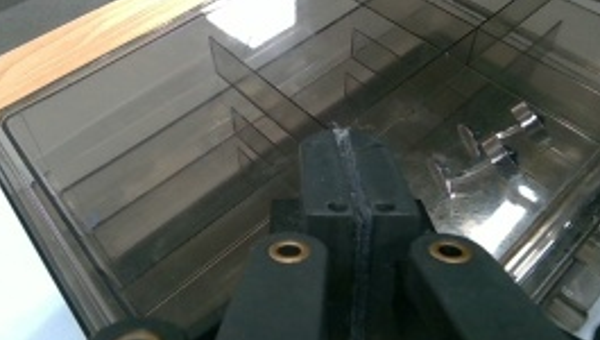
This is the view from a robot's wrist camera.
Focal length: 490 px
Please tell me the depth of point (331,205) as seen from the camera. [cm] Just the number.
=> 8.4
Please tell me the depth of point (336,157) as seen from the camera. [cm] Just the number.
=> 10.1
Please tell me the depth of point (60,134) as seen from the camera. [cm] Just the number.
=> 15.5
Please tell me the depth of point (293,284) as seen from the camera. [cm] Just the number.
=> 6.6
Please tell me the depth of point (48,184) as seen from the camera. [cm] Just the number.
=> 12.2
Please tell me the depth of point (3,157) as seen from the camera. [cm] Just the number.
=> 12.8
